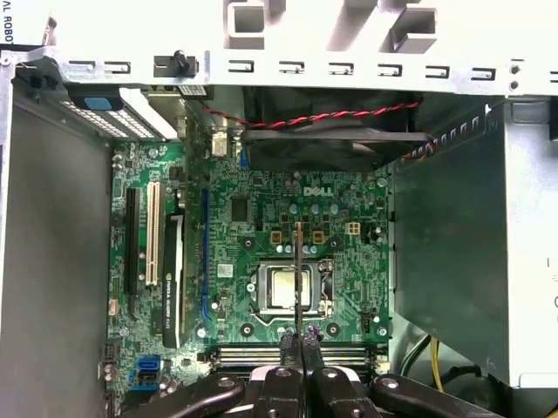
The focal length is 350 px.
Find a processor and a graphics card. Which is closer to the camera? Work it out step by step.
Processor: at (281, 287), depth ≈ 29.6 cm
Graphics card: at (173, 271), depth ≈ 23.0 cm
Comparison: 23.0 < 29.6
Closer: graphics card
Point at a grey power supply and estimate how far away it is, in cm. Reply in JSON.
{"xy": [453, 252], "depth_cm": 21.6}
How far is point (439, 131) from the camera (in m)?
0.231
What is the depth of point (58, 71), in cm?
16.1
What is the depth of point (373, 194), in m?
0.308
